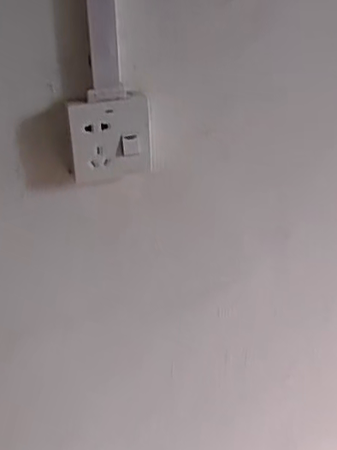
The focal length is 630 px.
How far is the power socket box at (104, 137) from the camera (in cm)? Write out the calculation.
Edges: (109, 99), (109, 180)
Actual size: about 8.7 cm
Size in pixels = 180 - 99 = 81 px
Depth = focal length * actual size / size in pixels = 630 * 8.7 / 81 = 67.7 cm
